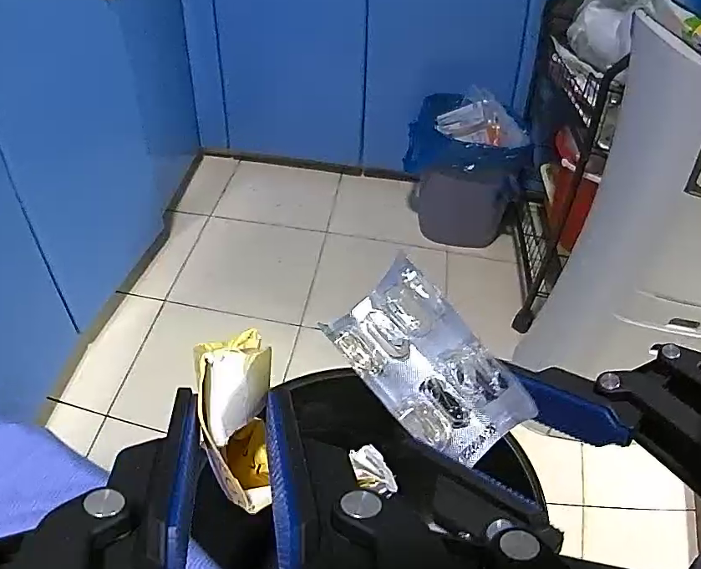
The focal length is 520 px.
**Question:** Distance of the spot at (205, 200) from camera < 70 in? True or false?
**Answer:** true

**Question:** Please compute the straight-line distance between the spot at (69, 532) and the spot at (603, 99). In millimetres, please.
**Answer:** Best guess: 805 mm.

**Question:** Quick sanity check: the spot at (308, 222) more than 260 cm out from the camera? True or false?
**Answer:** false

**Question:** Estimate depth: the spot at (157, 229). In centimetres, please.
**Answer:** The spot at (157, 229) sits about 113.9 cm away.

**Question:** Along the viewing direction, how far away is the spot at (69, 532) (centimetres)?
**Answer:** I'd estimate 6.3 cm.

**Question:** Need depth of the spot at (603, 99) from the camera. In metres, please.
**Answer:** Looks like 0.670 m.

